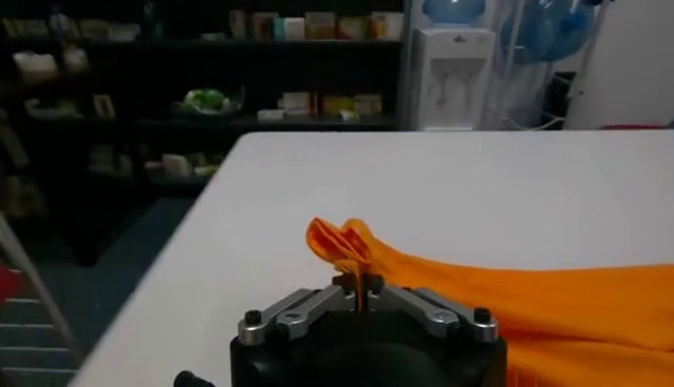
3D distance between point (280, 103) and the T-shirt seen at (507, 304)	1.74 meters
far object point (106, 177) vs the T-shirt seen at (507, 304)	point (106, 177)
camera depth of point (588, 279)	0.31 meters
